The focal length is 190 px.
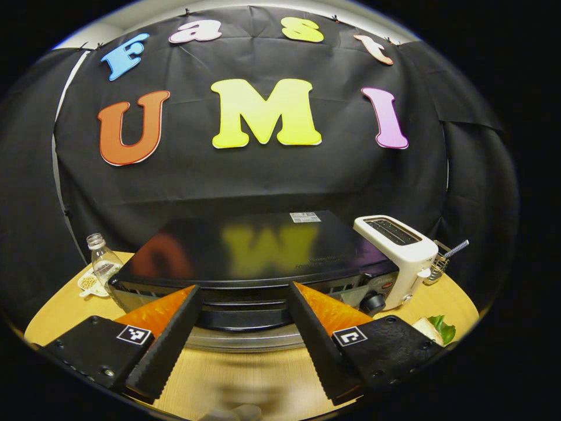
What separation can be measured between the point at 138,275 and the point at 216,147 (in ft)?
1.44

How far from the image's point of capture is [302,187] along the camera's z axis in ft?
1.77

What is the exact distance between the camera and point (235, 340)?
0.15m

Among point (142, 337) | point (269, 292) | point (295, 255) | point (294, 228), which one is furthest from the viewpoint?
point (294, 228)

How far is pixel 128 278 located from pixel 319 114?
24.64 inches

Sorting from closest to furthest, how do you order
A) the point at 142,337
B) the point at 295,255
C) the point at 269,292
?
the point at 142,337
the point at 269,292
the point at 295,255

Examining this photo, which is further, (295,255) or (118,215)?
(118,215)

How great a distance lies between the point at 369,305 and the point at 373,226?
0.21 meters

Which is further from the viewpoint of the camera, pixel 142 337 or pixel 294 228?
pixel 294 228

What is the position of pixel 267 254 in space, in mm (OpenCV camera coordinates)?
(-12, 52, 189)

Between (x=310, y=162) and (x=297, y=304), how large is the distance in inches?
18.81

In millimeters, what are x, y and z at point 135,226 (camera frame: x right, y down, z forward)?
(-472, 58, 475)

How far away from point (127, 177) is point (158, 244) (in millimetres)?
428

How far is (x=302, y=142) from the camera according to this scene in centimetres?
51.3

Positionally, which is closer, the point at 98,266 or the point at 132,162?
the point at 98,266

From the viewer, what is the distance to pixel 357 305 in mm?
163

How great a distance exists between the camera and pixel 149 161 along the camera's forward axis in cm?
43.7

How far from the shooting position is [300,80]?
1.525 ft

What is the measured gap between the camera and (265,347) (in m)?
0.16

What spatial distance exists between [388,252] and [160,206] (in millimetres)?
583

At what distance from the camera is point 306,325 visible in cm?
9.5

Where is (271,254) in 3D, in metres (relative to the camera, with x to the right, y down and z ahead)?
(-0.009, 0.052, 0.189)

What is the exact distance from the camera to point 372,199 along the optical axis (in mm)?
596
